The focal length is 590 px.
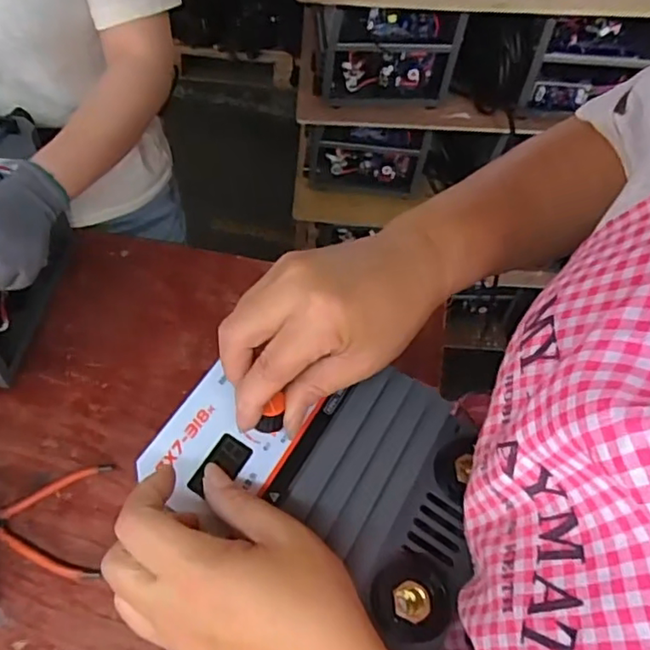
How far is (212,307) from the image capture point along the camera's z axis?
71.9cm

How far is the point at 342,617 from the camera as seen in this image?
0.885 feet

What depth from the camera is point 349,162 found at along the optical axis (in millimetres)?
1240

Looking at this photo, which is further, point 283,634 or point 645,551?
point 283,634

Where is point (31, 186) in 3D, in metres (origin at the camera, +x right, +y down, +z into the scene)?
(-0.286, -0.134, 0.547)

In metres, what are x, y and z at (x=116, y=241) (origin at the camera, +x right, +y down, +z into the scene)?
(-0.285, -0.114, 0.779)

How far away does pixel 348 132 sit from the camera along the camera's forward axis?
1152mm

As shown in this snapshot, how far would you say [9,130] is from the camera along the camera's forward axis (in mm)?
615

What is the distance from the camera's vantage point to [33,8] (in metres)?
0.556

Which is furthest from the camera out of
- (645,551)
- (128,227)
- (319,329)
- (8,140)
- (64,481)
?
(128,227)

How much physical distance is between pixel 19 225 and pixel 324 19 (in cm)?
68.9

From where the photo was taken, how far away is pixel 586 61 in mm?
1064

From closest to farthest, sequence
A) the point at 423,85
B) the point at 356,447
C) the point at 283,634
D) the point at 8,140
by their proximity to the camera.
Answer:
the point at 283,634
the point at 356,447
the point at 8,140
the point at 423,85

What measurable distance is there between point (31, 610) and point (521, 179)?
1.729 ft

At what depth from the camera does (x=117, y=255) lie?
30.07 inches

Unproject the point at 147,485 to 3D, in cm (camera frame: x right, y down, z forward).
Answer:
(-9.0, 8.1, 29.3)

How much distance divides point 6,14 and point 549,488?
0.632 meters

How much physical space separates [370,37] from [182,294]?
59.7cm

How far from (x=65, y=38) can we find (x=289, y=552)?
0.573 m

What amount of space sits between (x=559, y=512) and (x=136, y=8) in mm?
609

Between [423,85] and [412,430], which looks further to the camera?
[423,85]

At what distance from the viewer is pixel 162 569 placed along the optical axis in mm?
271

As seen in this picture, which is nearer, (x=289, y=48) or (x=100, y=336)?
(x=100, y=336)
